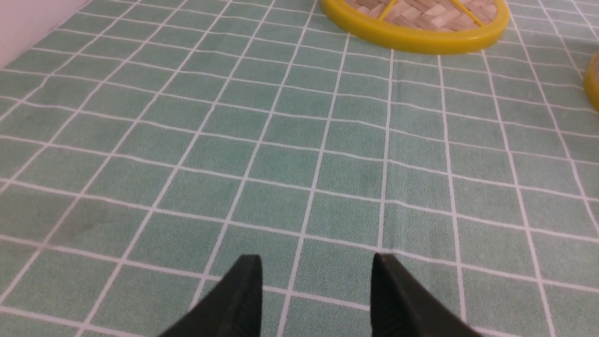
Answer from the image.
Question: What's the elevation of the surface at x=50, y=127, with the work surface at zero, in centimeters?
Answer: It's 0.0 centimetres up.

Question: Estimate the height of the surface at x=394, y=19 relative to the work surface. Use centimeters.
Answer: Its height is 1.9 centimetres.

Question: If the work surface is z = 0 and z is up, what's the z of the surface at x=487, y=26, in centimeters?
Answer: It's 1.7 centimetres up.

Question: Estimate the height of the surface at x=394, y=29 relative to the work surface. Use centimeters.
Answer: It's 1.6 centimetres up.

